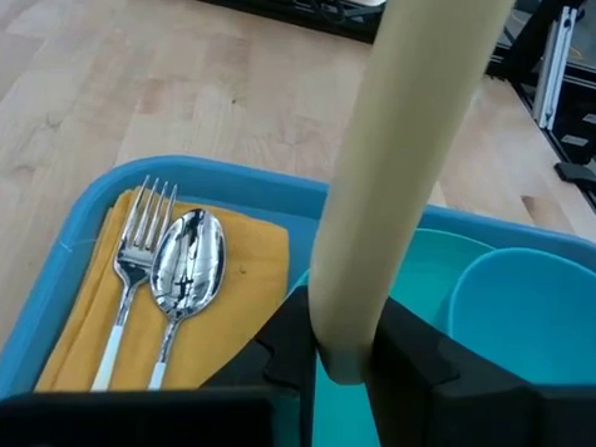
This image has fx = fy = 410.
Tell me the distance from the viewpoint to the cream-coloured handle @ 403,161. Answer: 6.2 cm
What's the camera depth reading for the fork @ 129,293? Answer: 22.1 cm
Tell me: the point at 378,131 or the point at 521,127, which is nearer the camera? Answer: The point at 378,131
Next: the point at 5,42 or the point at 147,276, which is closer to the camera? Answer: The point at 147,276
